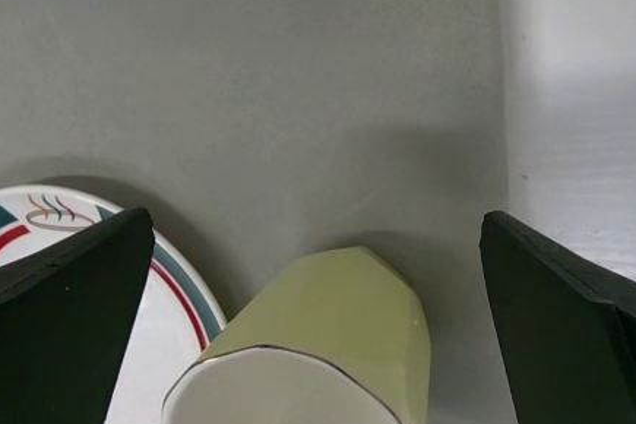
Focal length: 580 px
<question>Could you tell me how far to the left or right the green cup is from the fingers?</question>
<answer>0.4cm to the left.</answer>
<question>In this picture, how far from the camera is the green cup?</question>
<answer>17.1cm.</answer>
